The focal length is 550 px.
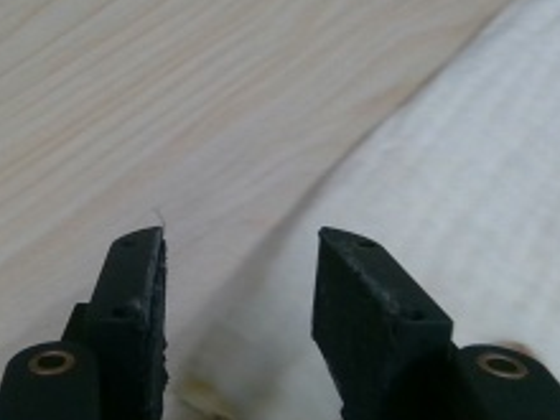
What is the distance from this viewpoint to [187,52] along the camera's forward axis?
0.195m

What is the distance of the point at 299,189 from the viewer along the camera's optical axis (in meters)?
0.171

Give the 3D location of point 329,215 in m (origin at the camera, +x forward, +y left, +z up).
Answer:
(0.168, -0.014, -0.002)

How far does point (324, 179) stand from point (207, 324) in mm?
58

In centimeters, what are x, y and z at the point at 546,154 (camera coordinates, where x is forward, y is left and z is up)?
(18.7, -8.1, 1.7)

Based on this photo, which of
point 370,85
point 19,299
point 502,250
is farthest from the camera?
point 370,85

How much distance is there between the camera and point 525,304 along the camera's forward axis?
0.525 ft

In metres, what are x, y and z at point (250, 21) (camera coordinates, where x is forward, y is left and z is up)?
(0.205, 0.011, 0.068)

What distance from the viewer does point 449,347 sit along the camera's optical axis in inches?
3.01

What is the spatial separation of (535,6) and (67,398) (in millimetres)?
220

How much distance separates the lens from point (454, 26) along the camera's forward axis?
0.212 metres

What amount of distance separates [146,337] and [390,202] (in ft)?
0.368

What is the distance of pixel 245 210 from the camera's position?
16.6cm

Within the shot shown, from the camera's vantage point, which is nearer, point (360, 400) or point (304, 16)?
point (360, 400)

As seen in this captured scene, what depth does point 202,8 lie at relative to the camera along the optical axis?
0.206m

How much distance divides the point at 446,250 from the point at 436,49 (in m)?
0.078

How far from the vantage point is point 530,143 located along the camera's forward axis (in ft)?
0.617

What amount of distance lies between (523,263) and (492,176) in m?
0.029

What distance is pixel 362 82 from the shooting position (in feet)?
0.639

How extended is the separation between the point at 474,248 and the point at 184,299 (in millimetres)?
84

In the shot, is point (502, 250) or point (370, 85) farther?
point (370, 85)

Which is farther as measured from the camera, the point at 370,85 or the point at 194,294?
the point at 370,85

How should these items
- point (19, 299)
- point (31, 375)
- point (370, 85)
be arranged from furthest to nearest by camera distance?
point (370, 85) → point (19, 299) → point (31, 375)
